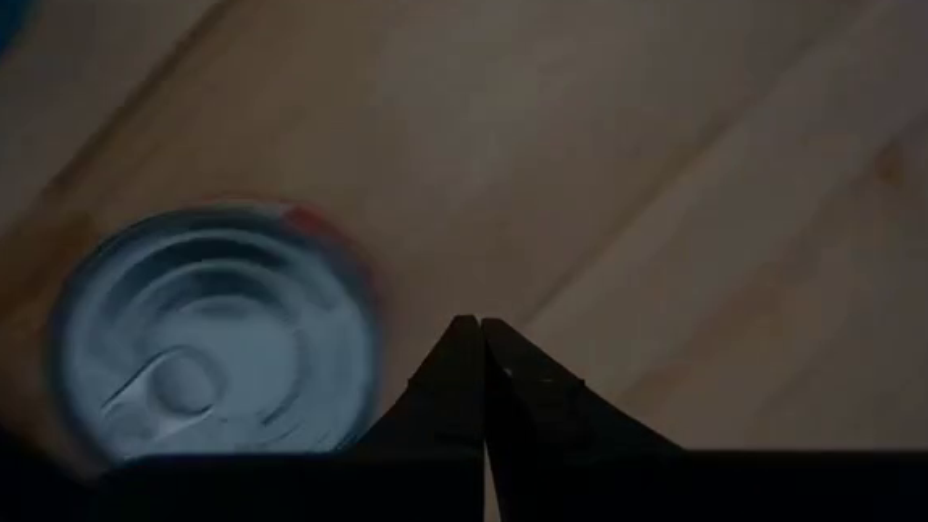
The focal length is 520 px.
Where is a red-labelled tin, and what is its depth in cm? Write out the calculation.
Location: (209, 340)
Opposite edges: (47, 342), (376, 322)
Apparent span = sqrt((376 - 47)**2 + (342 - 322)**2) = 330 px
Actual span ~ 8.3 cm
Distance from the camera = focal length * actual span / apparent span = 520 * 8.3 / 330 = 13.1 cm
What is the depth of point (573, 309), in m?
0.180
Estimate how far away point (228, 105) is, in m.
0.154
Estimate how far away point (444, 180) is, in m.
0.166
